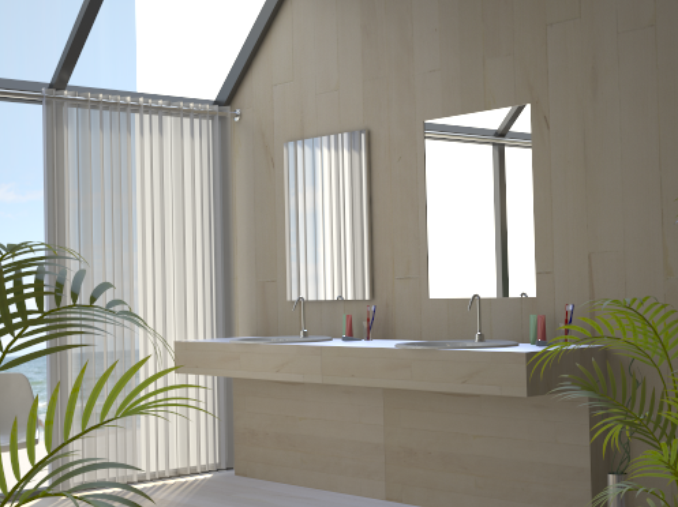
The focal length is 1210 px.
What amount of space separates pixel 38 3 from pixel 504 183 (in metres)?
12.4

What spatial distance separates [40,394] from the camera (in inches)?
642

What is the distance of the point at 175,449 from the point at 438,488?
1.66 meters

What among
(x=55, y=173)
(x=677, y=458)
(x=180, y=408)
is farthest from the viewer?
(x=180, y=408)

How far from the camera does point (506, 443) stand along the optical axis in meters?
5.35

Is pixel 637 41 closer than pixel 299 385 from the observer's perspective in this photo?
Yes

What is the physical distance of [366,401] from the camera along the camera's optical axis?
600 cm

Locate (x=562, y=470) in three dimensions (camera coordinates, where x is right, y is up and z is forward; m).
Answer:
(0.94, -0.92, 5.12)

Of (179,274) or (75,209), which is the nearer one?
(75,209)

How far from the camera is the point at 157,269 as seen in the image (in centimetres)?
660

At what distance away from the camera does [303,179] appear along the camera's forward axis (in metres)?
6.52

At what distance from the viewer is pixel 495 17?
219 inches

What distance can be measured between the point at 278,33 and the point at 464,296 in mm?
1977

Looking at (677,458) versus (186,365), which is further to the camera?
(186,365)

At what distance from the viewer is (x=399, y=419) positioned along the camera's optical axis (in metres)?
5.83

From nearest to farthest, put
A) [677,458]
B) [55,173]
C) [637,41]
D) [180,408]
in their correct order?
[677,458] < [637,41] < [55,173] < [180,408]

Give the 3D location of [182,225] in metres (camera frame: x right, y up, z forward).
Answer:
(-0.87, 0.16, 6.69)

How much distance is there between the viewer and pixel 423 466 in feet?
18.7

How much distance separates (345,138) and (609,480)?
2349mm

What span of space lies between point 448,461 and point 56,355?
2.06 metres

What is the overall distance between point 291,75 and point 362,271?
1226 mm

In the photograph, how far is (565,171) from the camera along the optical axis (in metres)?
5.28

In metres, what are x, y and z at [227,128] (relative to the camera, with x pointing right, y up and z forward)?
(-0.64, 0.72, 6.92)
